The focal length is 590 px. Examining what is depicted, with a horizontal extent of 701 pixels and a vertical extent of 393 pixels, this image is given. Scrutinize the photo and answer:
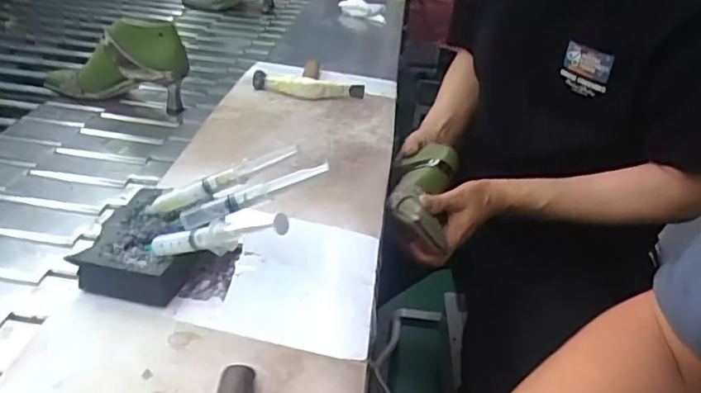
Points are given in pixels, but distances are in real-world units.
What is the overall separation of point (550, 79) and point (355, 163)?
0.285 metres

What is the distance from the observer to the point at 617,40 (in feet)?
2.257

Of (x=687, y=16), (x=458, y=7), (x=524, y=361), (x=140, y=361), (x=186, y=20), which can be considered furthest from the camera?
(x=186, y=20)

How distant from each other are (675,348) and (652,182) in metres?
0.412

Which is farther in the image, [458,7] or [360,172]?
[458,7]

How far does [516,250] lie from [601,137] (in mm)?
179

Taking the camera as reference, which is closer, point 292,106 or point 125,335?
point 125,335

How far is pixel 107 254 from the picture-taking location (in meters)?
0.475

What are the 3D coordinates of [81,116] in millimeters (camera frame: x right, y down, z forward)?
(-416, -123, 908)

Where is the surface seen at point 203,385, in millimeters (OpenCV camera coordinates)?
(-104, 135, 417)

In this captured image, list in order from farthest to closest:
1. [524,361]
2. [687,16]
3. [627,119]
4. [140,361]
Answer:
[524,361]
[627,119]
[687,16]
[140,361]

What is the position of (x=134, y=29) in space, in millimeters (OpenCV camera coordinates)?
(-329, -255, 894)

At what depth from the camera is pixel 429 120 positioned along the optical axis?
0.949 meters

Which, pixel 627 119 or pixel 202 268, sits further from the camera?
pixel 627 119

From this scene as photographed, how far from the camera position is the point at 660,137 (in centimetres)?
68.5

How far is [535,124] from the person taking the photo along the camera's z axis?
0.798m

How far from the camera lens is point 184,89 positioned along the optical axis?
1.030 metres

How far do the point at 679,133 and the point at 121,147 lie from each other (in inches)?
28.71

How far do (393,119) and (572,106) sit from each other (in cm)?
25.9

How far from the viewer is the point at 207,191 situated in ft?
1.735

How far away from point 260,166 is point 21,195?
1.195 feet

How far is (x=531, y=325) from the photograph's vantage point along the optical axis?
0.819 meters

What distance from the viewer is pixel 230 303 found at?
49.5 cm
